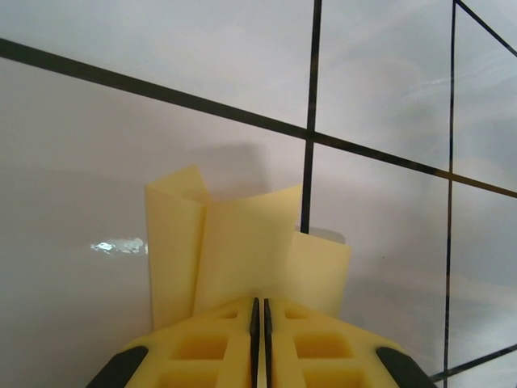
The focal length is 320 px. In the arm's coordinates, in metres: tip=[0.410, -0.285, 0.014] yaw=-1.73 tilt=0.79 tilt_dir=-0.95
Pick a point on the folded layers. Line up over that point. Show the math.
Folded layers: at (242, 250)
Where the gripper would land: (253, 308)
Offset right in the picture ≈ -0.005 m
Offset up in the picture ≈ 0.018 m
Picture right, in the arm's axes = (cos(yaw), sin(yaw)) = (cos(-1.73), sin(-1.73)) = (-0.159, -0.987)
Picture up, in the arm's axes = (-sin(yaw), cos(yaw)) = (0.987, -0.159)
Move = offset right × picture right + offset up × picture up = -0.005 × (-0.159, -0.987) + 0.018 × (0.987, -0.159) = (0.019, 0.002) m
Target = tip + move = (0.410, -0.285) + (0.019, 0.002) = (0.429, -0.283) m
Distance to move = √(0.019² + 0.002²) = 0.019 m
Lined up to begin with (within 0.02 m)? 0.019 < 0.02, so yes
